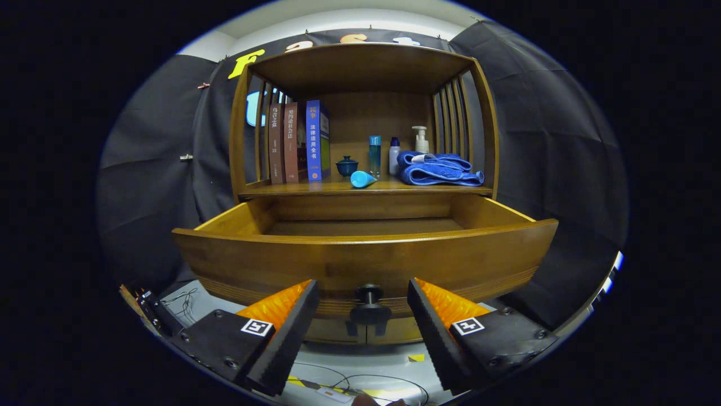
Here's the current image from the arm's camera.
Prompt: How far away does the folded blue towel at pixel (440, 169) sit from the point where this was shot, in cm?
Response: 34.1 centimetres

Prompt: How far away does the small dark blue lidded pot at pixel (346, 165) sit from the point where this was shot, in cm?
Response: 51.5 centimetres

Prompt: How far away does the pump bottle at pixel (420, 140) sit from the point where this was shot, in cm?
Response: 52.1 centimetres

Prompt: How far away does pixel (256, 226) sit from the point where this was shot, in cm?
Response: 34.0 centimetres

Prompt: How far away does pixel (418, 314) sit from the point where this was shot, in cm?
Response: 10.8 centimetres

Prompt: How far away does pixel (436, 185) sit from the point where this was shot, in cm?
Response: 34.4 centimetres

